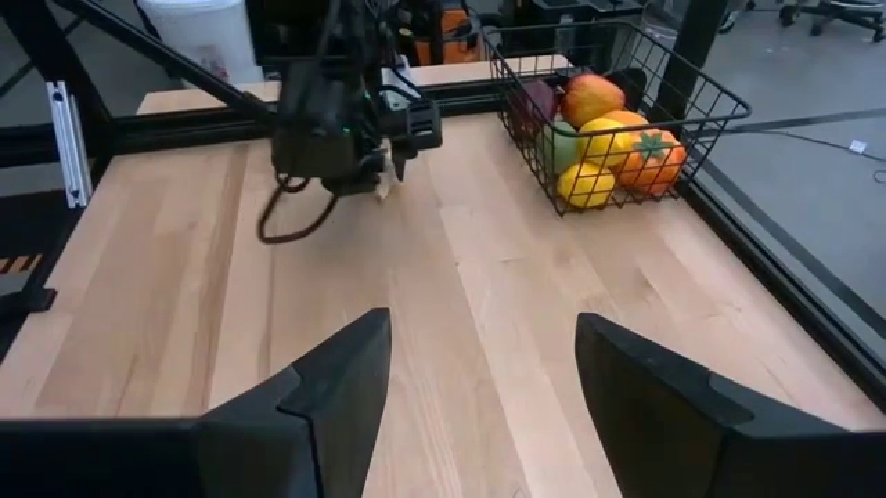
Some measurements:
What's the lateral misalignment of the lemon at (586, 184) relative to the jaws, in centimeters?
Right: 14.8 centimetres.
Is the gripper going to be short of the lemon at (586, 184) even after moving 70 centimetres in the direction it points? (yes/no)
No.
